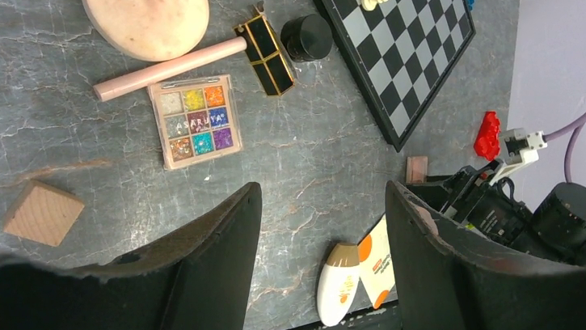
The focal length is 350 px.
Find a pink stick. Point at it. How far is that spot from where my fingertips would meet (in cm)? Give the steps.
Where the fingertips would meet: pixel (321, 186), depth ~ 14.9 cm
Pink stick: pixel (141, 78), depth ~ 26.1 cm
Ahead = object depth - fingertip depth = 26.1 - 14.9 = 11.2 cm
Right of the fingertips ~ -13.7 cm
Down from the fingertips ~ -6.7 cm
Total distance = sqrt(ahead**2 + right**2 + down**2) = sqrt(11.2**2 + (-13.7)**2 + (-6.7)**2) = 18.9 cm
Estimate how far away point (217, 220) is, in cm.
9.6
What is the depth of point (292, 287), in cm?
39.0
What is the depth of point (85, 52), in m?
0.245
